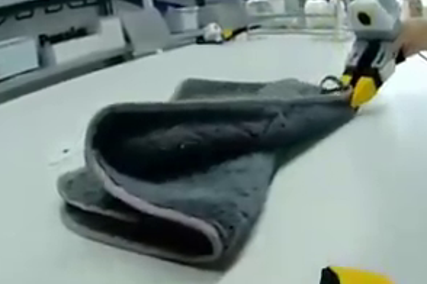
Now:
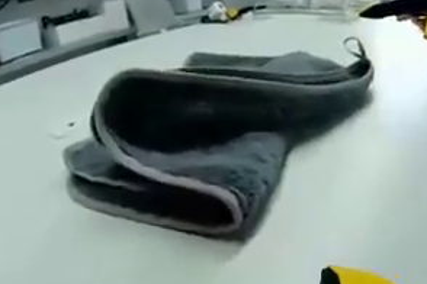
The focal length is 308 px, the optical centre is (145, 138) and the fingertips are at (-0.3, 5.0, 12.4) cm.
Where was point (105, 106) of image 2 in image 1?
[94, 138]
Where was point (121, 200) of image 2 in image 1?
[111, 229]
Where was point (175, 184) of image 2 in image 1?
[160, 216]
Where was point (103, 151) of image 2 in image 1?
[95, 181]
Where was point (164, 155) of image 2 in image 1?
[152, 186]
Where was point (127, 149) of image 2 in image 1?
[116, 180]
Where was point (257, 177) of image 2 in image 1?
[238, 210]
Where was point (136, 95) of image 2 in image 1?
[125, 128]
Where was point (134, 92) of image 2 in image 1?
[123, 124]
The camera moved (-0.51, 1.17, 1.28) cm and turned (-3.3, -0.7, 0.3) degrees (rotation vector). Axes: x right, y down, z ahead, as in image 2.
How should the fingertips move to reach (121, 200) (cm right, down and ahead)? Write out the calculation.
Same point in image 1: (111, 229)
Lens distortion: too large to triangulate
Depth by eye ~ 22.2 cm
Right of the camera = (x - centre x) * depth / focal length = (121 - 145) * 22.2 / 308 = -1.7 cm
Down from the camera = (y - centre y) * depth / focal length = (200 - 138) * 22.2 / 308 = 4.5 cm
From the fingertips = (right, down, depth) - fingertips = (-1.7, 4.5, 22.2) - (-0.3, 5.0, 12.4) = (-1.4, -0.5, 9.8) cm
Is that point where the fingertips would close? no
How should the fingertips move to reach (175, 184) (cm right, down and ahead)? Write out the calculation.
Same point in image 1: (160, 216)
Lens distortion: too large to triangulate
Depth by eye ~ 17.7 cm
Right of the camera = (x - centre x) * depth / focal length = (175 - 145) * 17.7 / 308 = 1.7 cm
Down from the camera = (y - centre y) * depth / focal length = (184 - 138) * 17.7 / 308 = 2.6 cm
From the fingertips = (right, down, depth) - fingertips = (1.7, 2.6, 17.7) - (-0.3, 5.0, 12.4) = (2.0, -2.4, 5.3) cm
Is that point where the fingertips would close? no
